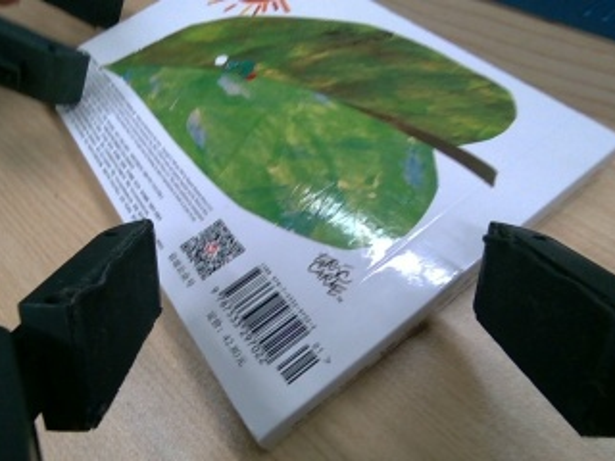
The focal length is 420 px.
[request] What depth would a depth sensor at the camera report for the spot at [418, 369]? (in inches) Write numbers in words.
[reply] four inches
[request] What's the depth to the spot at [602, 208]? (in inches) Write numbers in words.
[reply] five inches
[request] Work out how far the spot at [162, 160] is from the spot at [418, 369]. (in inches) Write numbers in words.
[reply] four inches
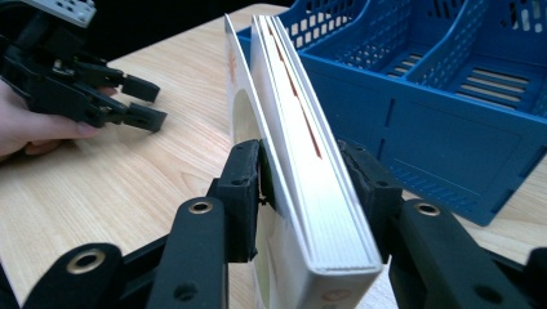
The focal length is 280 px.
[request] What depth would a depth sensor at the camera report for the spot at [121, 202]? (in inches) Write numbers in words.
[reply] ten inches
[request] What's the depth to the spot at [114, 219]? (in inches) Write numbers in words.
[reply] nine inches
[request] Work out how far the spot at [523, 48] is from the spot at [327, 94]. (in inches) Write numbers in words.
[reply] eleven inches
